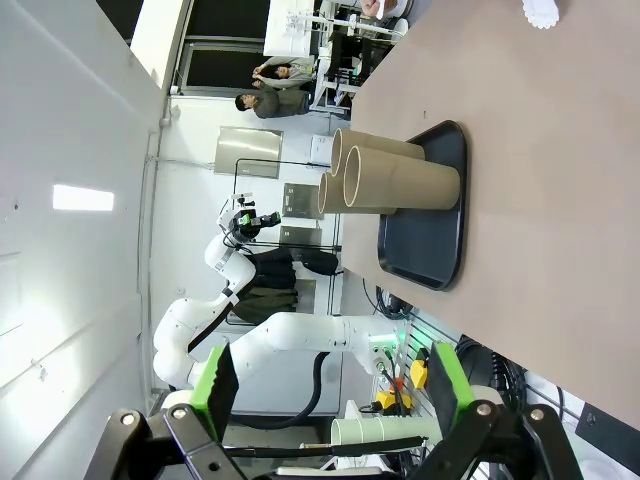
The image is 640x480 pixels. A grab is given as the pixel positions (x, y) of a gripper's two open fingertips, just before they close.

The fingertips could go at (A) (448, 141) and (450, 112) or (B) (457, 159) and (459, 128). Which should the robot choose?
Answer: A

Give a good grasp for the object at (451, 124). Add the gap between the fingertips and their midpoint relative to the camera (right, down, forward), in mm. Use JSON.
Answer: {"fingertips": [[442, 143], [443, 117]], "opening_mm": 46, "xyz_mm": [197, -201, 544]}

